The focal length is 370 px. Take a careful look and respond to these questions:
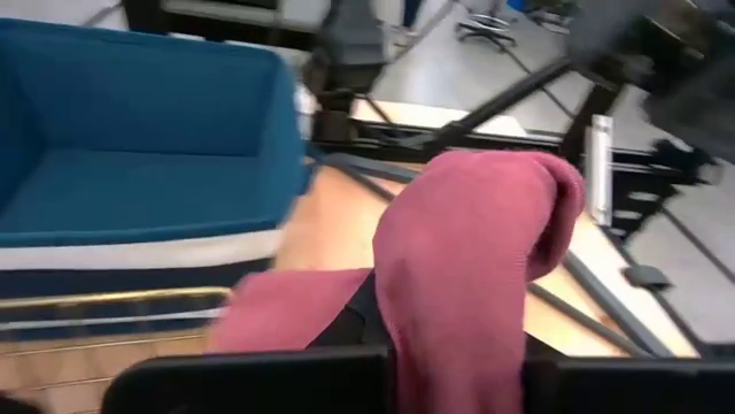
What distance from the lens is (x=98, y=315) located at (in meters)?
0.247

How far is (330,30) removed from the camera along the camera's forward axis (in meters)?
0.403

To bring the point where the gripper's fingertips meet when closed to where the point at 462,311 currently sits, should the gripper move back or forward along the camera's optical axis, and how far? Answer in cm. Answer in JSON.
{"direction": "back", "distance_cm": 4.7}

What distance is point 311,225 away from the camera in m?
0.403

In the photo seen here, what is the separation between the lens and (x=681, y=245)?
194.3 centimetres

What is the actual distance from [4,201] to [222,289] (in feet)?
0.856

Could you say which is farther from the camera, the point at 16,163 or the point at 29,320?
the point at 16,163

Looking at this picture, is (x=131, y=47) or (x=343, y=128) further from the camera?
(x=343, y=128)

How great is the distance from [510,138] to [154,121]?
0.498 m

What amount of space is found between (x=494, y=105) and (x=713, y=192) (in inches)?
112.54

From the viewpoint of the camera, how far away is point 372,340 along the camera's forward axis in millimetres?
62

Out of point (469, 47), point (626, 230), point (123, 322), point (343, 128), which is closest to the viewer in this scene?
point (123, 322)

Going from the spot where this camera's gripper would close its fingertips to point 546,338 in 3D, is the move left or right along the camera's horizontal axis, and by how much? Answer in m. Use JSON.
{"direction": "right", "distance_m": 0.157}

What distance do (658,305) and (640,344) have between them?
8.0cm

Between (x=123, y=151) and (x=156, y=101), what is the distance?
74 millimetres

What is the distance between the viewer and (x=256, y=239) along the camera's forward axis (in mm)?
222

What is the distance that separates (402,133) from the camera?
52.9cm

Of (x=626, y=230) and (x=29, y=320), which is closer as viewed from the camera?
(x=29, y=320)

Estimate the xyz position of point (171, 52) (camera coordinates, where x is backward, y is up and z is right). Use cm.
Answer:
(-37.7, 16.2, -20.3)

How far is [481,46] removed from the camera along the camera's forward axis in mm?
3540

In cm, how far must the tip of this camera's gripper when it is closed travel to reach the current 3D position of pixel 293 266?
26.7

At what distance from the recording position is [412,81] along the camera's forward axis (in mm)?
2668

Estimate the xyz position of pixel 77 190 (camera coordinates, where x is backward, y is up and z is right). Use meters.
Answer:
(-0.369, 0.021, -0.294)

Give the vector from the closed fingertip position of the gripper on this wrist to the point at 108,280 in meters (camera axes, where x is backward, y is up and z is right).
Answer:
(-0.105, -0.021, -0.162)

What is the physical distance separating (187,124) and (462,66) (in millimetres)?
3018

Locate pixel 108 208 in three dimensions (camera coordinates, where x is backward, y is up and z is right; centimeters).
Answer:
(-36.1, 0.2, -25.7)

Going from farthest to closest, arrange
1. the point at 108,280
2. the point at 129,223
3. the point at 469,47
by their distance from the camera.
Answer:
the point at 469,47
the point at 129,223
the point at 108,280
